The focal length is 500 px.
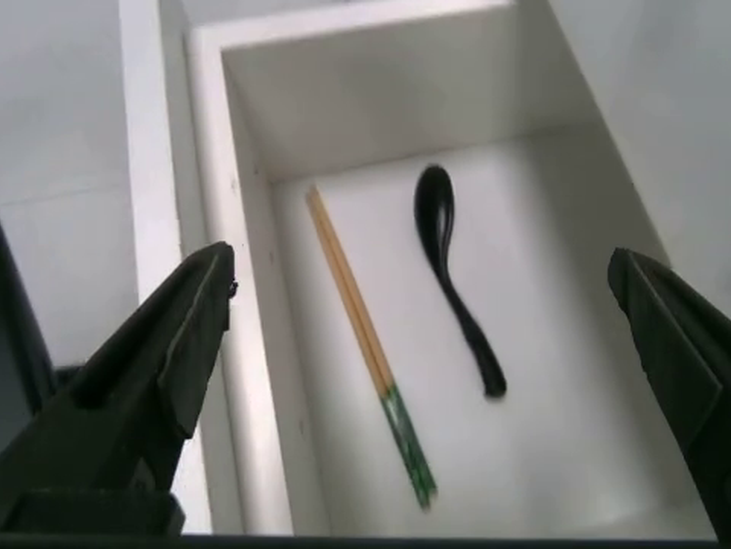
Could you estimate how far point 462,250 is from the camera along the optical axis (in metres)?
0.382

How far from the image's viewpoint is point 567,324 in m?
0.361

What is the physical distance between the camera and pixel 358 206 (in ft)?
1.275

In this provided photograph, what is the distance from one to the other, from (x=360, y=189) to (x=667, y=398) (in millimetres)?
316

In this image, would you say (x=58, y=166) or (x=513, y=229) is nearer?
(x=513, y=229)

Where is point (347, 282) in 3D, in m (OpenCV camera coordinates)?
(-0.012, 0.006, 0.370)

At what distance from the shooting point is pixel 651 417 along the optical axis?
12.99 inches

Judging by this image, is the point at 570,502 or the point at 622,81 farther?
the point at 570,502

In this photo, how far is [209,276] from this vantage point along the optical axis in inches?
4.41

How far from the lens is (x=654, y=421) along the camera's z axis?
1.078 ft

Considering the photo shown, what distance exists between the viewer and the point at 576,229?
0.381m

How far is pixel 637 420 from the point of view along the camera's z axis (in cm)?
33.0

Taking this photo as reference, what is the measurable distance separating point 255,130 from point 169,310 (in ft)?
0.834

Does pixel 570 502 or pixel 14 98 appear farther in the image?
pixel 14 98

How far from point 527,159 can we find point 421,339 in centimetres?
17.2

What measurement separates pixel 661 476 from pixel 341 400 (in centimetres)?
21.5

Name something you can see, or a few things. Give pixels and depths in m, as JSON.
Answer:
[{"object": "drawer", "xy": [358, 84], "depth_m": 0.311}, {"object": "black spoon", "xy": [457, 298], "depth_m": 0.360}]

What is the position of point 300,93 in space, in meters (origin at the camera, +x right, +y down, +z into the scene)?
(-0.040, -0.112, 0.310)
